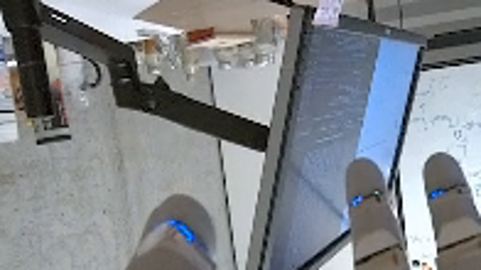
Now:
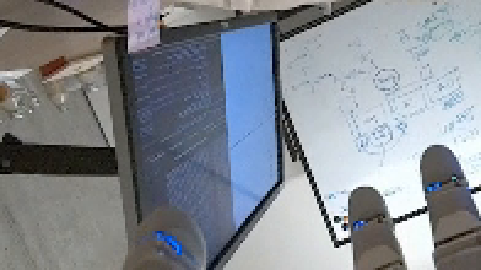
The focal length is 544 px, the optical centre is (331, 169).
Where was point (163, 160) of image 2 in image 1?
[307, 139]
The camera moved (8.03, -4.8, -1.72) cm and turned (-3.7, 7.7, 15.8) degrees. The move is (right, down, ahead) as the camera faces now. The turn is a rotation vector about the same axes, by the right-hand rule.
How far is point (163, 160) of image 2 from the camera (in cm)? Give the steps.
Same point in image 1: (307, 139)
Lens distortion: small
Corrected for the turn = (307, 139) rotated by (3.7, -7.7, -15.8) degrees = (221, 121)
Shift in x = 221 − 163 = 58 px
Pixels from centre = 221 − 331 = -110 px
Depth = (focal length × move right − pixels from centre × move ahead) ÷ shift = (544 × 8.03 − (-110) × (-1.72)) ÷ 58 = (4368.32 − 189.2) ÷ 58 = 4179.12 ÷ 58 = 72.1 cm
